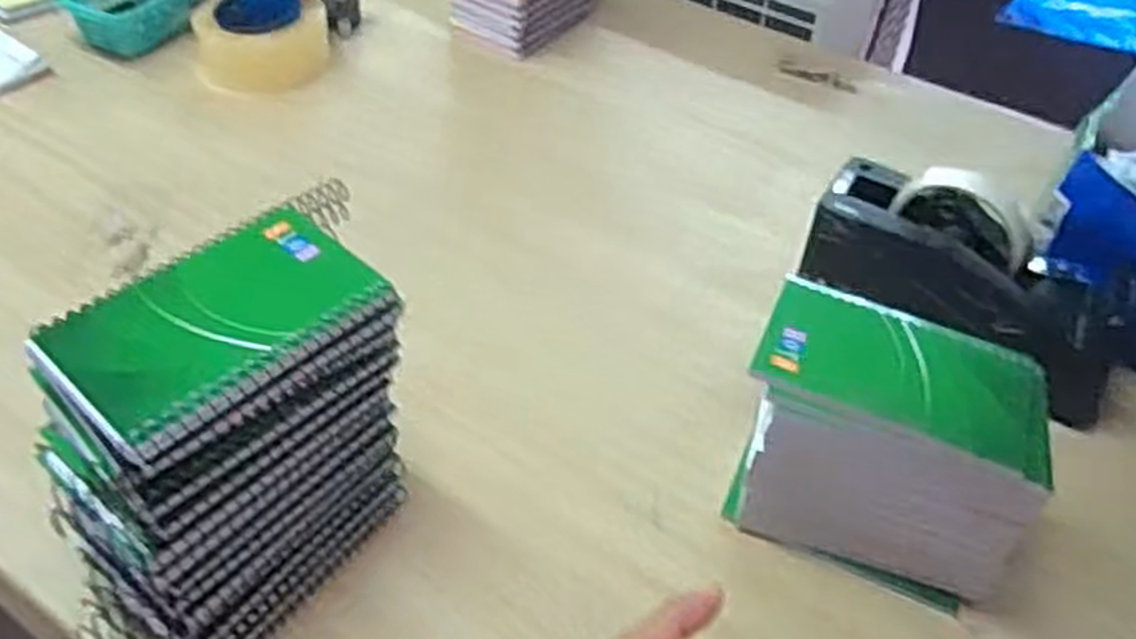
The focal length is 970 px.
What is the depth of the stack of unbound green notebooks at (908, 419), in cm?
51.6
